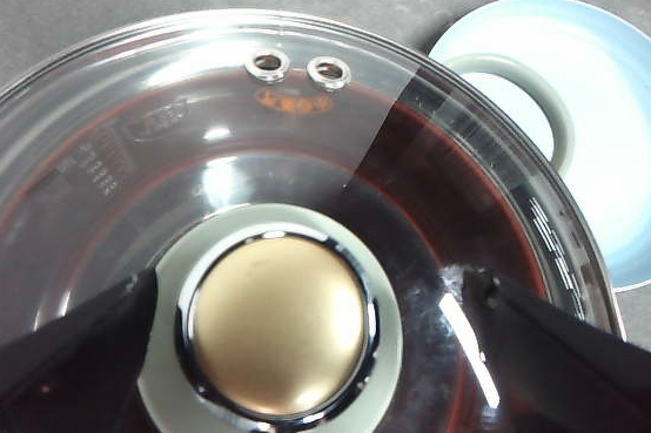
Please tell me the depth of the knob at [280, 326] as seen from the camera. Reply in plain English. Looks like 116 mm.
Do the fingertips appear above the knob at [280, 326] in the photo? Yes.
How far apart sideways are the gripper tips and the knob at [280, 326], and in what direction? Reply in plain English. Estimate: 7 mm left.
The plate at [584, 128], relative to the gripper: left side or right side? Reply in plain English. My answer: right.
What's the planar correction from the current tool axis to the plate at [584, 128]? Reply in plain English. You'd move 185 mm right and 26 mm down.
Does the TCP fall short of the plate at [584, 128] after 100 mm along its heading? Yes.
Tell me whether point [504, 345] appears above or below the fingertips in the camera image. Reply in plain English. In the camera image, point [504, 345] is below the fingertips.
